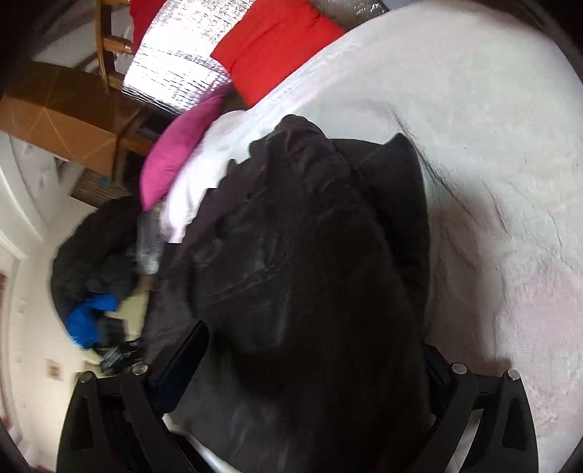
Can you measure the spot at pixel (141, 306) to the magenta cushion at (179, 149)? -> 63.1 centimetres.
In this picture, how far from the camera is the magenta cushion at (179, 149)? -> 52.0 centimetres.
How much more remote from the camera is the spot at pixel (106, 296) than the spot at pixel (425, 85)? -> 54.4 centimetres.
